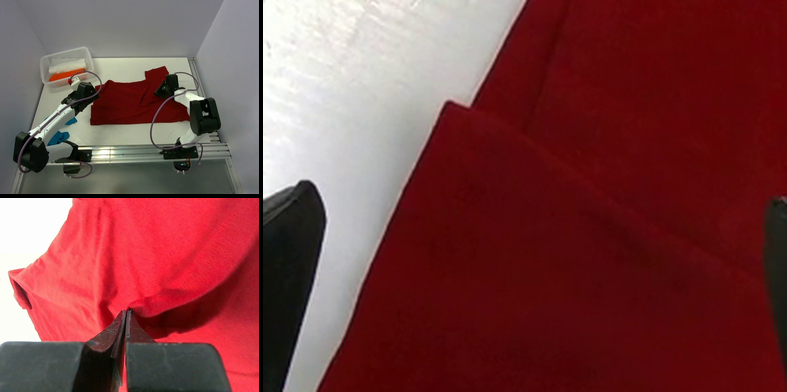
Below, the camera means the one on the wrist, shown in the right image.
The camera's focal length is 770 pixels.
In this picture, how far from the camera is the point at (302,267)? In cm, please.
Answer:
14.5 centimetres
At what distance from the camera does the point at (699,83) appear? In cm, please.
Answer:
27.4 centimetres
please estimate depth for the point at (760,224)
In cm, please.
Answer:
28.8 centimetres
